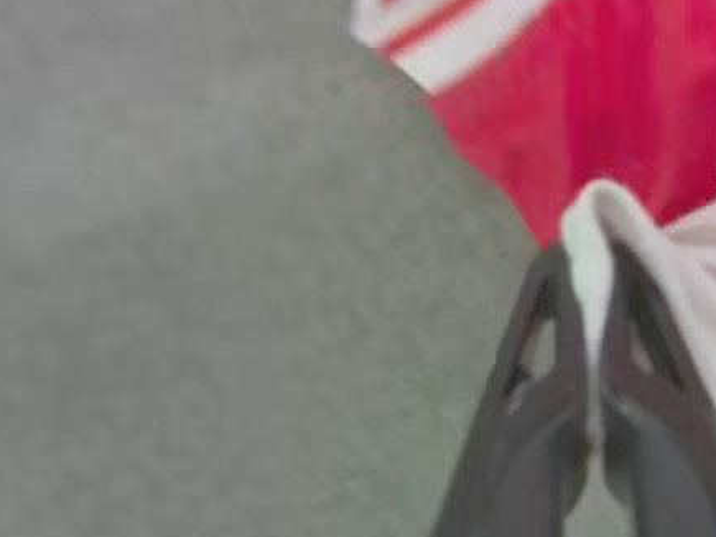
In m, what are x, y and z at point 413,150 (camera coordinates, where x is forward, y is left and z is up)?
(0.170, -0.011, 0.024)

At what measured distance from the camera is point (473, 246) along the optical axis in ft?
0.551

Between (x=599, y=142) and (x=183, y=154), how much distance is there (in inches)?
3.49

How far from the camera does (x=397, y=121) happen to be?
170mm

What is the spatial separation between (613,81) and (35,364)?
0.135 meters

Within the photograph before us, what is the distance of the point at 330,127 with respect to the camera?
0.175 m

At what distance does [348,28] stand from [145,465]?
0.100m

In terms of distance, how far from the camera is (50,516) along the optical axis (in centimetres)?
20.2

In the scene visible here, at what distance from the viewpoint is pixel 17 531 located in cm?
20.5

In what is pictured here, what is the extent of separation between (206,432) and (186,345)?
1.8 centimetres

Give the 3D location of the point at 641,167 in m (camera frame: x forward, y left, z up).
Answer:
(0.145, -0.052, 0.018)

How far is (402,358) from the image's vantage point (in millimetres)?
176

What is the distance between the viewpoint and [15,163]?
19.9 cm

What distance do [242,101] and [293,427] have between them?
0.225 feet

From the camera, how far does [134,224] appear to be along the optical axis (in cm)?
19.0

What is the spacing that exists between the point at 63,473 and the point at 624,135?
5.39 inches

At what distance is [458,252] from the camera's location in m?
0.169

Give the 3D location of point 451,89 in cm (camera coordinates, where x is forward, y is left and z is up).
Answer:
(16.2, -1.8, 3.6)
